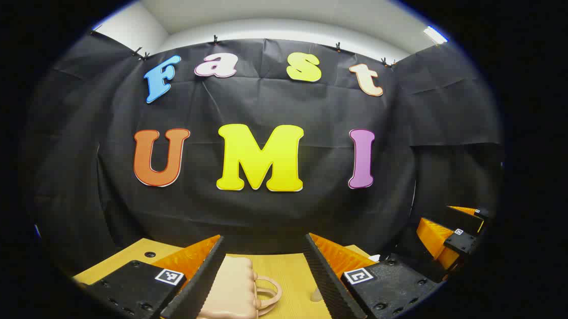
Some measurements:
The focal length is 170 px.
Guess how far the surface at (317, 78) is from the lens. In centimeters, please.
63.7cm.

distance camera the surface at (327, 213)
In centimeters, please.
58.6cm.

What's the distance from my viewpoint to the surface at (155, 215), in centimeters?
46.2cm.

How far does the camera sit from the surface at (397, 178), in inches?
25.8in.

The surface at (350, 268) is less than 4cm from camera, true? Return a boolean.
False

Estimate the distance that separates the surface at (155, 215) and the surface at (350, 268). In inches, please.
27.9in.

